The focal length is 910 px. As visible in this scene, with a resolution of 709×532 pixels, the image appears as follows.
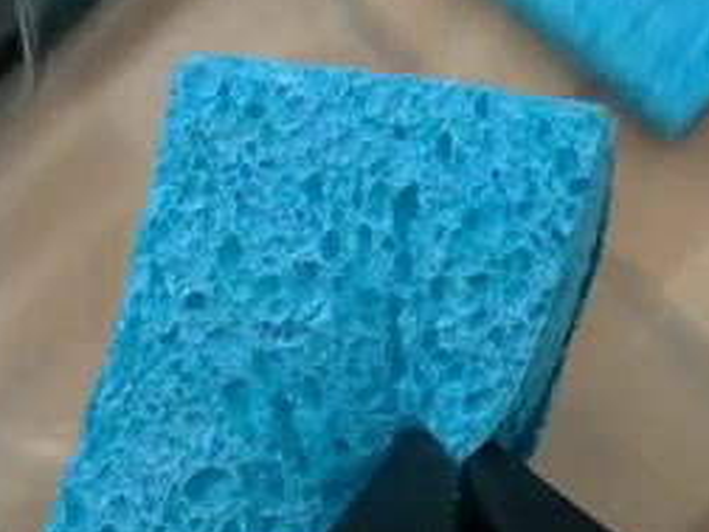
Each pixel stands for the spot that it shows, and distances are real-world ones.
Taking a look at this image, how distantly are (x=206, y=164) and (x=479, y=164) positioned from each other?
43mm

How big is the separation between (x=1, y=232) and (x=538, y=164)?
25.7cm

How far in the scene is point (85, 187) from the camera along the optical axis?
1.082 feet

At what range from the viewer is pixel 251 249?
13.6cm

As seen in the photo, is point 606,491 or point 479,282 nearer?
point 479,282

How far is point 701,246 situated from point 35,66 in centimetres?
25.1

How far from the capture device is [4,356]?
31.5 cm

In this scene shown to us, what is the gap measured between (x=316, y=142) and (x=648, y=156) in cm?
18.2

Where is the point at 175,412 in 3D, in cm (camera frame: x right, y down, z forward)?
(-2.6, 2.1, 13.2)

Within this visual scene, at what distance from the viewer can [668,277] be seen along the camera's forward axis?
0.276 meters

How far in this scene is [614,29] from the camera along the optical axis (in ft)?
0.969

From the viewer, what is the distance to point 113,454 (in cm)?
13.3

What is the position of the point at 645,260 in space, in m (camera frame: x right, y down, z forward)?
(0.090, -0.001, 0.279)

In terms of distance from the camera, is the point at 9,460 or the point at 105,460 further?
the point at 9,460

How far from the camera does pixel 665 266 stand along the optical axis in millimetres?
277

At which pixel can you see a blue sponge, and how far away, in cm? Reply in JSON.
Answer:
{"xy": [316, 339], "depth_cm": 12.8}

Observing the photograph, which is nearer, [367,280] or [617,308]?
[367,280]

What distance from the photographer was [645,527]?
25.2 cm
